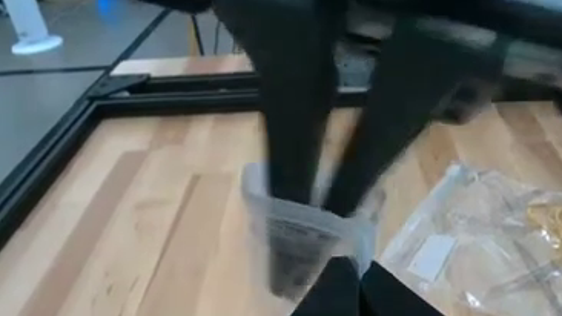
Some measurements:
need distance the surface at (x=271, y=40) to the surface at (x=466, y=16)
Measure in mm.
50 millimeters
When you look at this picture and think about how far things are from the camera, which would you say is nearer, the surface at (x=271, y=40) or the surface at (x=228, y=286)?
the surface at (x=271, y=40)
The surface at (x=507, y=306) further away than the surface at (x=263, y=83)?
yes
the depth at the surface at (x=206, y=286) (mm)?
364 millimeters
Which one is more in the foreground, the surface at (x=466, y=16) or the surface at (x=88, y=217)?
the surface at (x=466, y=16)
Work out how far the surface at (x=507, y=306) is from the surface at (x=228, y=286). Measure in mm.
195 millimeters
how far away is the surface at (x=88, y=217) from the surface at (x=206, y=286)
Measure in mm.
152 millimeters
